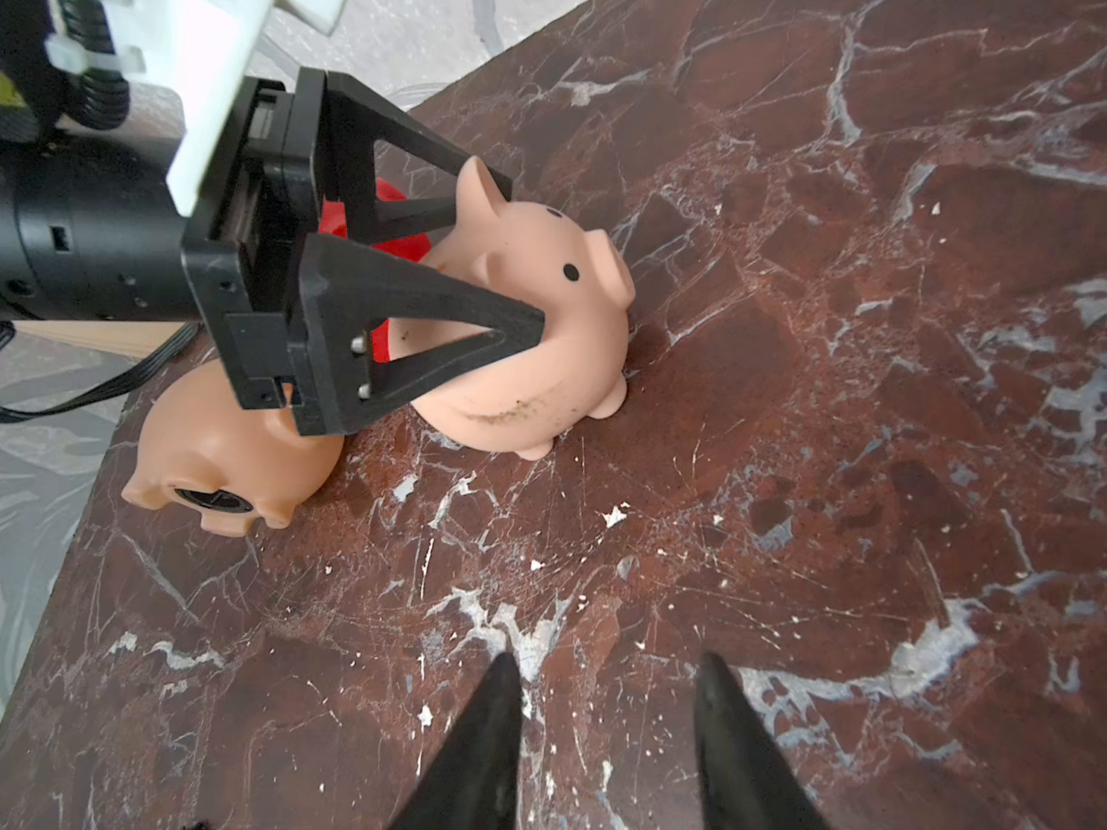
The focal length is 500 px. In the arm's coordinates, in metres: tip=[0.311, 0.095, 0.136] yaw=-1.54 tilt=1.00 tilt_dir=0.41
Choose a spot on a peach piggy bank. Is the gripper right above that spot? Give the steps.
Peach piggy bank: at (546, 340)
Where the gripper would land: (770, 655)
Error right in the image ≈ -0.057 m
Error up in the image ≈ 0.109 m
Image right, in the arm's axes = (cos(yaw), sin(yaw)) = (cos(-1.54), sin(-1.54)) = (0.031, -1.000)
Image up, in the arm's axes = (-sin(yaw), cos(yaw)) = (1.000, 0.031)
Move = error right · image right + error up · image up = -0.057 · (0.031, -1.000) + 0.109 · (1.000, 0.031) = (0.107, 0.060) m
Goal = tip + move = (0.311, 0.095) + (0.107, 0.060) = (0.418, 0.155) m
Distance to move = √(0.107² + 0.060²) = 0.123 m
Lined up (within 0.02 m)? 0.123 ≥ 0.02, so no
